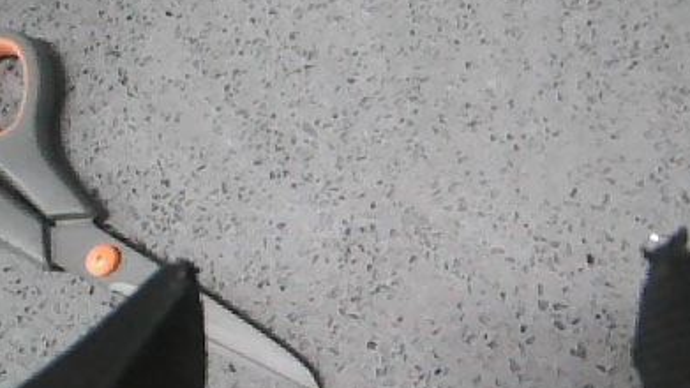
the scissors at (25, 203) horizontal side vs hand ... Left
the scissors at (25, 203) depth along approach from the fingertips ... 16cm
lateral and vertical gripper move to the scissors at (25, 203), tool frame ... 13cm to the left / 7cm down
